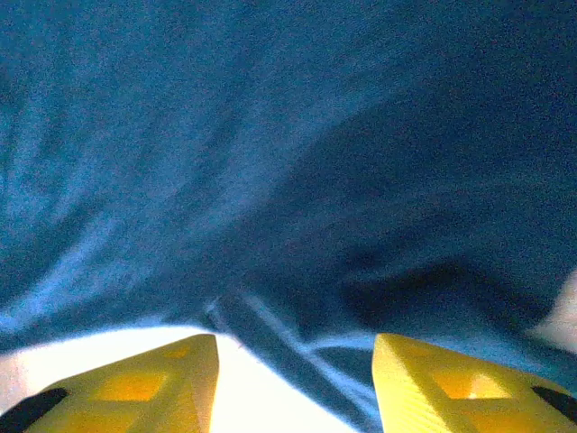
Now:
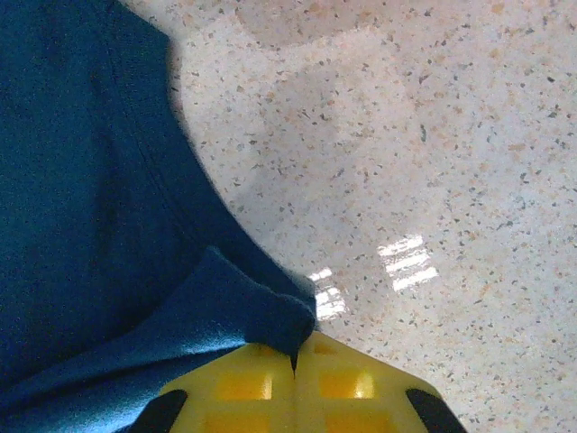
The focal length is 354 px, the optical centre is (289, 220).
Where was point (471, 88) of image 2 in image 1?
out of view
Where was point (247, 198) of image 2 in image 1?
out of view
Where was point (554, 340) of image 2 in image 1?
out of view
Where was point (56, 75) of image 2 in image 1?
out of view
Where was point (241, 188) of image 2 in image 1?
out of view
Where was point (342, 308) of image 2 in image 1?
out of view
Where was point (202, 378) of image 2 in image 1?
on the gripper
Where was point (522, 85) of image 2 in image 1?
out of view
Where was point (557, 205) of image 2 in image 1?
out of view
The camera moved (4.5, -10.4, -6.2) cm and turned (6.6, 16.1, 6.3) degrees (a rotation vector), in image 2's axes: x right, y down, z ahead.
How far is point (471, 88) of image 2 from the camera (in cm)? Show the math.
Same point in image 1: out of view, so can't triangulate
Depth by eye ≈ 15.7 cm
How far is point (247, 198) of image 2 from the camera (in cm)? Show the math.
Same point in image 1: out of view, so can't triangulate
Depth by eye ≈ 17.8 cm
